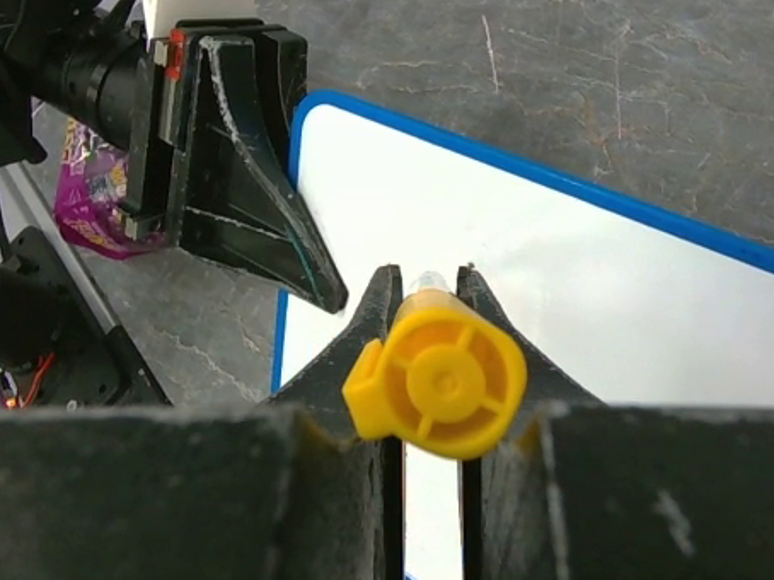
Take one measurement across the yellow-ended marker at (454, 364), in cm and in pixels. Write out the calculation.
Physical size ≈ 1.5 cm
Edge pixels: (400, 437), (487, 321)
Apparent size = √((487 − 400)² + (437 − 321)²) = 145 px
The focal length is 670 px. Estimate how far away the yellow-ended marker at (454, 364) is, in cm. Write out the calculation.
Distance = focal length × physical size ÷ apparent size = 670 × 1.5 ÷ 145 = 6.9 cm
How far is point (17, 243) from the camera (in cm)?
53.9
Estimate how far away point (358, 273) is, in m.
0.287
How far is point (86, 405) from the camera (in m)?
0.438
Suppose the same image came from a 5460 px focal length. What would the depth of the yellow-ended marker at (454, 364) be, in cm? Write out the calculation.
Distance = focal length × physical size ÷ apparent size = 5460 × 1.5 ÷ 145 = 56.5 cm
